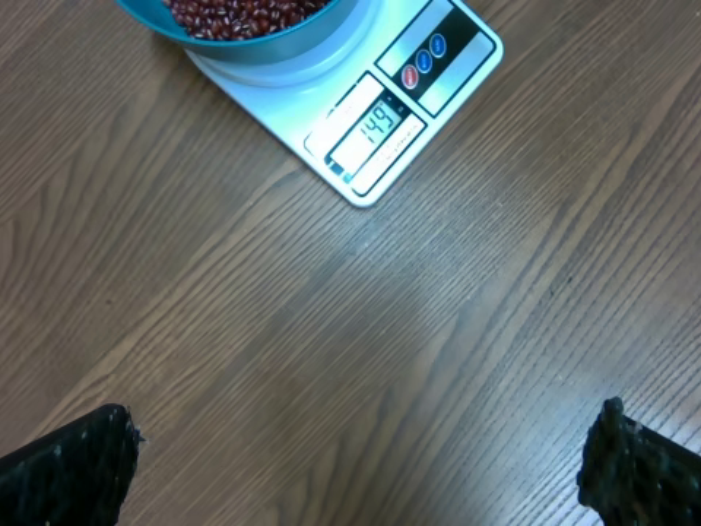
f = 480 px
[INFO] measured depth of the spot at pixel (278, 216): 342 mm
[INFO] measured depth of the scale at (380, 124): 322 mm
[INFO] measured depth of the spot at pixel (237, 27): 290 mm
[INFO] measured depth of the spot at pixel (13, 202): 359 mm
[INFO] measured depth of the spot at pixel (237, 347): 340 mm
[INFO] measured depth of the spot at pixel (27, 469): 68 mm
